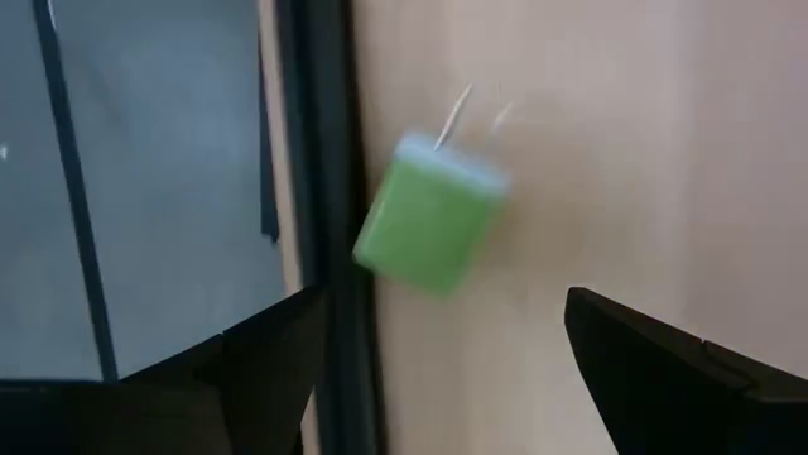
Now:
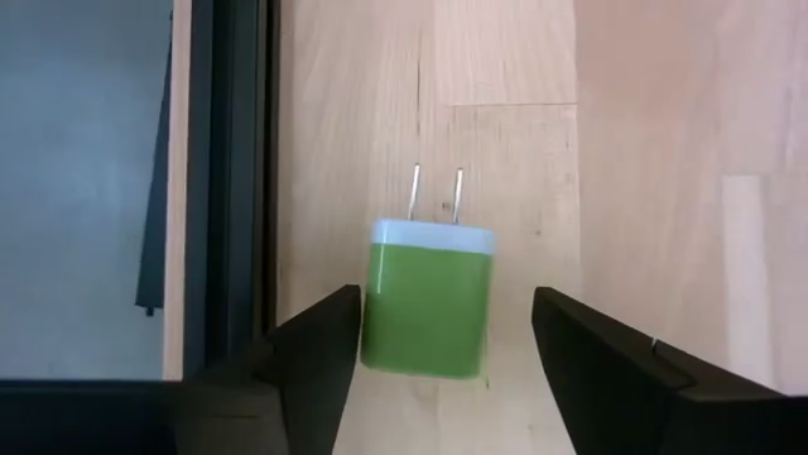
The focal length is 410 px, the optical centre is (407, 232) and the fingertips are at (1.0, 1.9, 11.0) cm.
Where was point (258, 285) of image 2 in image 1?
[352, 198]
